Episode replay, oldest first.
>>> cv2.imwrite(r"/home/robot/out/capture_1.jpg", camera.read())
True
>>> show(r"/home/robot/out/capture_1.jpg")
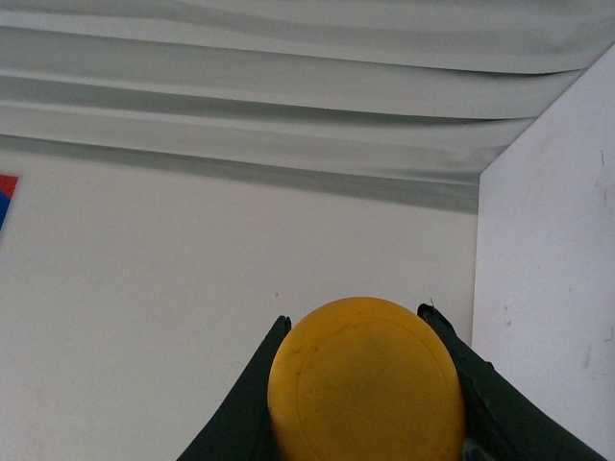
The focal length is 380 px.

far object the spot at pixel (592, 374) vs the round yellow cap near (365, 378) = spot at pixel (592, 374)
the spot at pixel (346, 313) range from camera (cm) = 7.5
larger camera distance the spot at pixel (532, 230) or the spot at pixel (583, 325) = spot at pixel (532, 230)
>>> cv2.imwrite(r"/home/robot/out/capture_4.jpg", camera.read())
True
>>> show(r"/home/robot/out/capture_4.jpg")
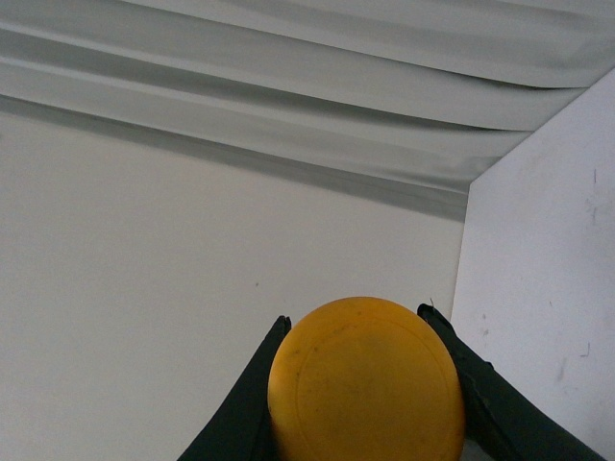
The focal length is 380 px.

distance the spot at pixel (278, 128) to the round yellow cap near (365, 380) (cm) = 70.8
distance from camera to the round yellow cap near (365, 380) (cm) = 6.9
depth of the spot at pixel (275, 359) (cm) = 7.3
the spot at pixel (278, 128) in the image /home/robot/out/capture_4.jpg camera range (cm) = 73.5
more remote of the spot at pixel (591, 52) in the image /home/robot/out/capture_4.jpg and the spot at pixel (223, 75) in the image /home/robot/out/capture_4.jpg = spot at pixel (223, 75) in the image /home/robot/out/capture_4.jpg
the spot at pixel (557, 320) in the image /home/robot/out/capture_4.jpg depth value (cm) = 47.5
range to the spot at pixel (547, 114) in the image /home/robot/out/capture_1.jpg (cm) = 58.8
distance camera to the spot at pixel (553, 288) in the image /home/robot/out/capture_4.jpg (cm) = 49.7
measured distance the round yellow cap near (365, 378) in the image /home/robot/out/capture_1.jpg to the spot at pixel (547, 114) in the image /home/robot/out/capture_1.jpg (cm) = 66.7
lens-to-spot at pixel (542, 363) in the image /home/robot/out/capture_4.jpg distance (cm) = 48.5
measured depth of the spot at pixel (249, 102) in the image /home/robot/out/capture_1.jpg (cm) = 61.5
